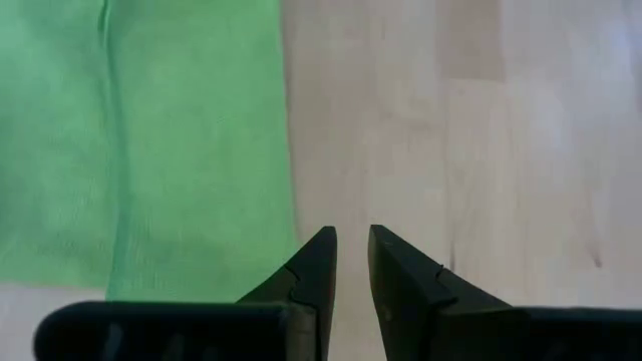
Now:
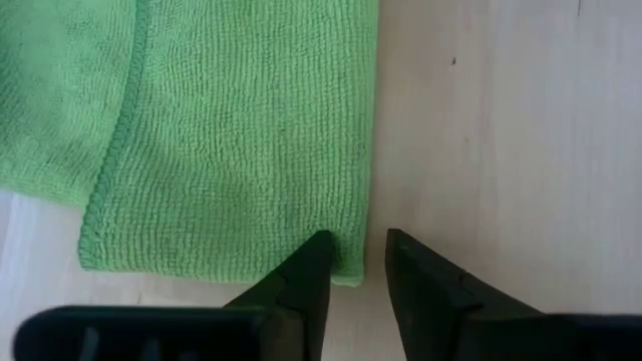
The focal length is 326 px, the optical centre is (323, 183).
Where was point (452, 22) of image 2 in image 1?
[344, 147]
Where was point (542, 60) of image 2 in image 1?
[394, 171]
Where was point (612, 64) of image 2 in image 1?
[428, 175]
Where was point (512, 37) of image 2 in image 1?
[377, 157]
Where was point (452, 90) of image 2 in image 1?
[345, 188]
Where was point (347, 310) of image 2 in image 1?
hidden
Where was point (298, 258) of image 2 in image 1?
on the gripper
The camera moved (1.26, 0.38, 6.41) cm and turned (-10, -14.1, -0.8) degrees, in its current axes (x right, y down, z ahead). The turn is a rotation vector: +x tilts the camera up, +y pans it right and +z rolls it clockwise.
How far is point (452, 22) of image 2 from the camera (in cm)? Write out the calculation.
Match in image 1: (344, 147)
Lens distortion: small
Corrected for the turn = (344, 147) rotated by (10, 14.1, 0.8) degrees = (431, 85)
Shift in y = 85 - 22 = 63 px
Pixels from centre = 85 - 183 = -98 px
Depth = (focal length * move down - pixels from centre * move ahead) / shift = (326 * 0.38 - (-98) * 6.41) / 63 = (123.88 - (-628.18)) / 63 = 752.06 / 63 = 11.9 cm
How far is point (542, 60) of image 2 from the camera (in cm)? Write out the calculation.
Match in image 1: (394, 171)
Lens distortion: small
Corrected for the turn = (394, 171) rotated by (10, 14.1, 0.8) degrees = (488, 111)
Shift in x = 488 - 542 = -54 px
Pixels from centre = 488 - 323 = 165 px
Depth = (focal length * move right - pixels from centre * move ahead) / shift = (326 * 1.26 - 165 * 6.41) / (-54) = (410.76 - 1057.65) / (-54) = -646.89 / (-54) = 12.0 cm
